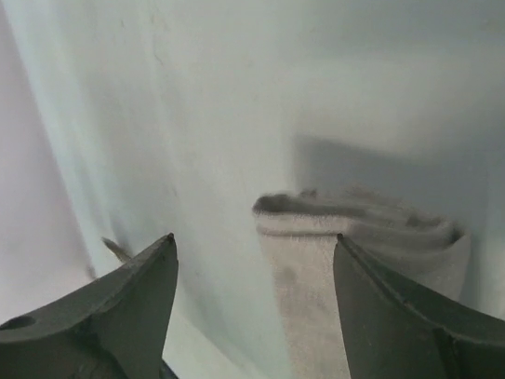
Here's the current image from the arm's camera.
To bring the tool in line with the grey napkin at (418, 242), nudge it right.
